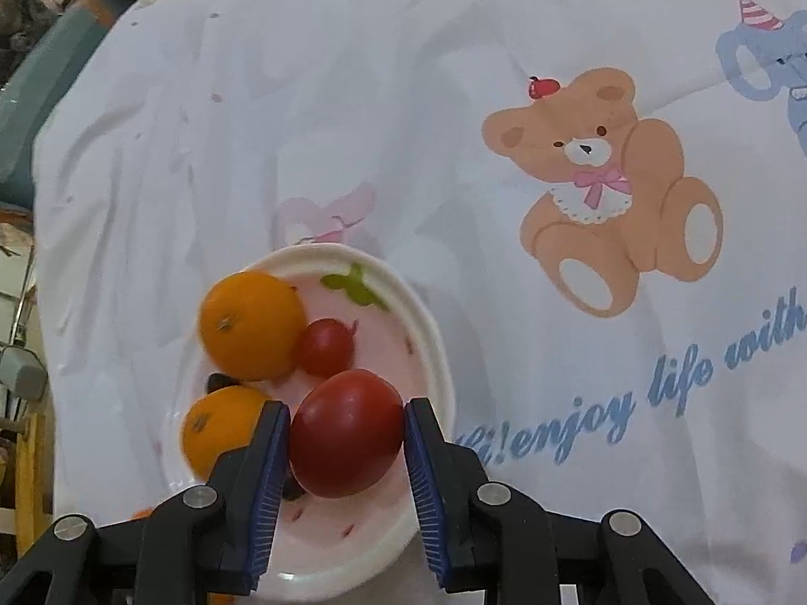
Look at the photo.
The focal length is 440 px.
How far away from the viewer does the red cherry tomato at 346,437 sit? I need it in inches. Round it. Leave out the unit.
4

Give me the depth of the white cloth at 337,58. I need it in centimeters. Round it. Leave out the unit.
32

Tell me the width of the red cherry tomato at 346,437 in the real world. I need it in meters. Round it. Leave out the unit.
0.03

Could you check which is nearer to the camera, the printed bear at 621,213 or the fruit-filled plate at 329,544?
printed bear

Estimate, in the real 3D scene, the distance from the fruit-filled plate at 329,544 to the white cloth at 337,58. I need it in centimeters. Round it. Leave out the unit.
34

